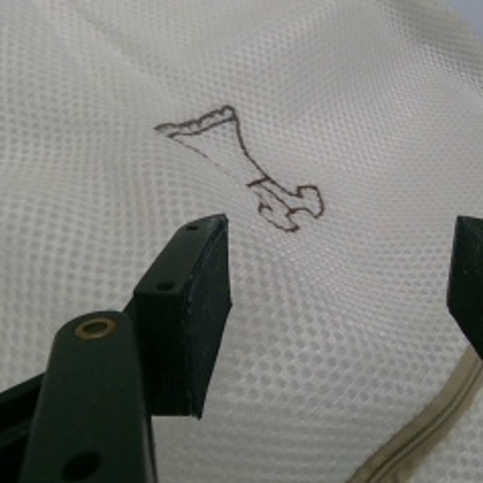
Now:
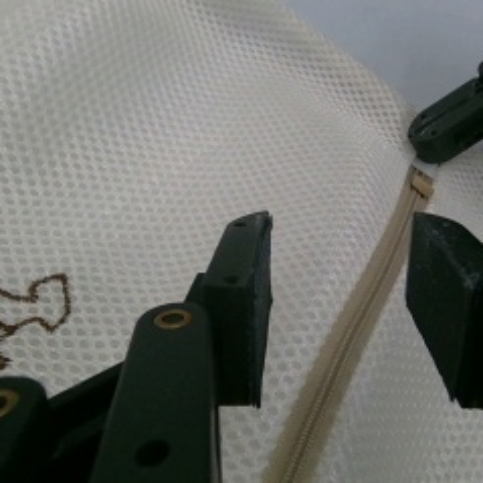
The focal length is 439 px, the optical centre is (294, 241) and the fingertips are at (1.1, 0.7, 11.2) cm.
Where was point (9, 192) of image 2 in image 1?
[276, 126]
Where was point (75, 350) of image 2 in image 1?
[333, 233]
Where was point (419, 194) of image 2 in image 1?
out of view
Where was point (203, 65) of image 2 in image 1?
[398, 60]
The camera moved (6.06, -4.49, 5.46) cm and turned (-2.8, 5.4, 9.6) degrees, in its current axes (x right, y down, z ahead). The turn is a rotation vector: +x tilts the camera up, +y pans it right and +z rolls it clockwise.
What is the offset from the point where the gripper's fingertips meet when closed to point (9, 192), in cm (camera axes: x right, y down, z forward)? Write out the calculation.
Match in image 1: (276, 126)
Lens distortion: small
Without the rotation = (276, 126) rotated by (2.8, -5.4, -9.6) degrees = (213, 110)
Shift in x = 213 − 9 = 204 px
Pixels from centre = 213 − 294 = -81 px
Depth = (focal length × move right − pixels from centre × move ahead) ÷ shift = (439 × 6.06 − (-81) × 5.46) ÷ 204 = (2660.34 − (-442.26)) ÷ 204 = 3102.6 ÷ 204 = 15.2 cm
Right of the camera = (x − centre x) × depth ÷ focal length = (9 − 294) × 15.2 ÷ 439 = -9.9 cm
Down from the camera = (y − centre y) × depth ÷ focal length = (192 − 241) × 15.2 ÷ 439 = -1.7 cm
From the fingertips = (right, down, depth) − fingertips = (-9.9, -1.7, 15.2) − (1.1, 0.7, 11.2) = (-11.0, -2.4, 4.0) cm
If I closed now, would that point be between the fingertips? no
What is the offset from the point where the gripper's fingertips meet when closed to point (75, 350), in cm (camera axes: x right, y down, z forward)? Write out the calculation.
Match in image 1: (333, 233)
Lens distortion: small
Without the rotation = (333, 233) rotated by (2.8, -5.4, -9.6) degrees = (288, 209)
Shift in x = 288 − 75 = 213 px
Pixels from centre = 288 − 294 = -6 px
Depth = (focal length × move right − pixels from centre × move ahead) ÷ shift = (439 × 6.06 − (-6) × 5.46) ÷ 213 = (2660.34 − (-32.76)) ÷ 213 = 2693.1 ÷ 213 = 12.6 cm
Right of the camera = (x − centre x) × depth ÷ focal length = (75 − 294) × 12.6 ÷ 439 = -6.3 cm
Down from the camera = (y − centre y) × depth ÷ focal length = (350 − 241) × 12.6 ÷ 439 = 3.1 cm
From the fingertips = (right, down, depth) − fingertips = (-6.3, 3.1, 12.6) − (1.1, 0.7, 11.2) = (-7.4, 2.4, 1.4) cm
If I closed now, would that point be between the fingertips? no
